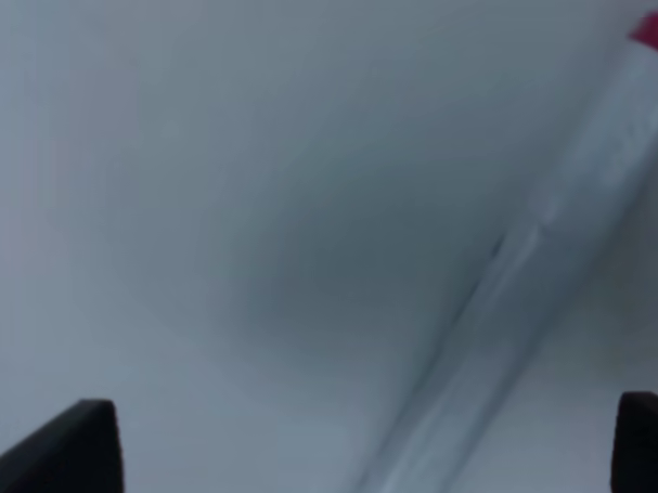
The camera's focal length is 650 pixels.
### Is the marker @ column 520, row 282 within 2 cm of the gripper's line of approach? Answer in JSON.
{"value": false}

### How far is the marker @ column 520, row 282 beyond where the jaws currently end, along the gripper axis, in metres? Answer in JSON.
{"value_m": 0.022}

